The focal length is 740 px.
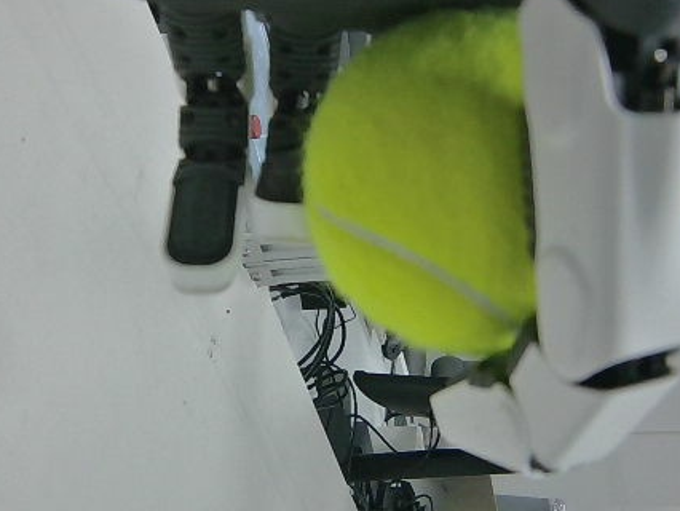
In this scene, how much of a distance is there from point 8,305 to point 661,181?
0.381m

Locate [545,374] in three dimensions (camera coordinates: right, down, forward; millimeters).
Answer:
(28, 16, 104)

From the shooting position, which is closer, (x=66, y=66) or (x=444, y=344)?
(x=444, y=344)

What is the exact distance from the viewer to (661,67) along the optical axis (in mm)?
79

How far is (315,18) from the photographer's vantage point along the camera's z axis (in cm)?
10.5

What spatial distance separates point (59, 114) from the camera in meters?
0.446

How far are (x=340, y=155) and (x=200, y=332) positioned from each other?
20.45 inches

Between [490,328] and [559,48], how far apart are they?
45 millimetres

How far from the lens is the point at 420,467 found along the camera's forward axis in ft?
3.913

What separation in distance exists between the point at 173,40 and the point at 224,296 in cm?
52.5

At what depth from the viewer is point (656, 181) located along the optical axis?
82mm

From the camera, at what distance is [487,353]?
0.395 feet

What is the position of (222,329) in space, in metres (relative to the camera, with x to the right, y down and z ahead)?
(-0.104, 0.065, 0.654)

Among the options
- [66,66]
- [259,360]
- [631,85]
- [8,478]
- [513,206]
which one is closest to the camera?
[631,85]

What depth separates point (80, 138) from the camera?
18.31 inches

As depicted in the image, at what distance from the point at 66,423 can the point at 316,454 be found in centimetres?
48.6

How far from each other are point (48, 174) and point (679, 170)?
0.411 m

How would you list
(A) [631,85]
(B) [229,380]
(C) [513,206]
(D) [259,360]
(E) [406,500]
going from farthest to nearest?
(E) [406,500], (D) [259,360], (B) [229,380], (C) [513,206], (A) [631,85]

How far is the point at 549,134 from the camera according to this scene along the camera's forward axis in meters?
0.087

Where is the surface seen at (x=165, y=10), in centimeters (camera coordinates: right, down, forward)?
(-3.3, -4.7, 13.8)

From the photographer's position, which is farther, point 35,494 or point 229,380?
point 229,380

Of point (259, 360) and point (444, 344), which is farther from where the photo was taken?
point (259, 360)

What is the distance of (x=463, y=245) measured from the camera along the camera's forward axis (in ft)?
0.348
